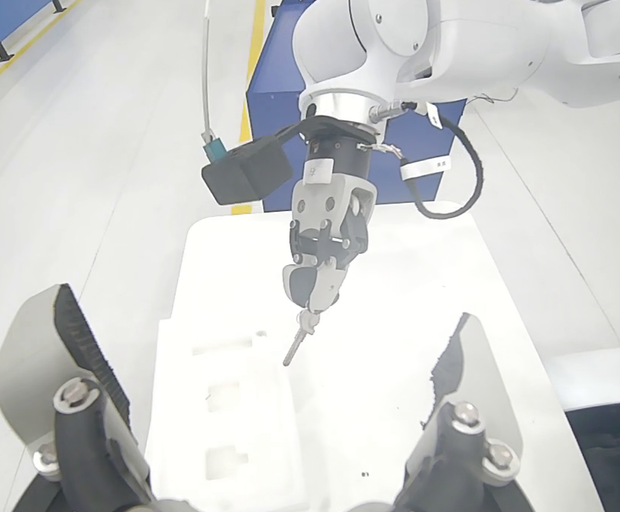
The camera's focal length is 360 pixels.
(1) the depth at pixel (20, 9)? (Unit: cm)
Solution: 350cm
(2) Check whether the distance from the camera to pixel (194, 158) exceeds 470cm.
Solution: no
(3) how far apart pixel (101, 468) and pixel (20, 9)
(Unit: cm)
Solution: 523cm
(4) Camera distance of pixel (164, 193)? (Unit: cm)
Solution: 181cm
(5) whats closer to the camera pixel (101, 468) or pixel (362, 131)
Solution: pixel (101, 468)
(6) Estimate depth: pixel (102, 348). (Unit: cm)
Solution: 123cm
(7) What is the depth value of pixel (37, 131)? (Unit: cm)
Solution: 230cm
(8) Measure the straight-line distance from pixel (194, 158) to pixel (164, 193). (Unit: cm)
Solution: 31cm
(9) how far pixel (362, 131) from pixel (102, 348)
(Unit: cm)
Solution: 131cm
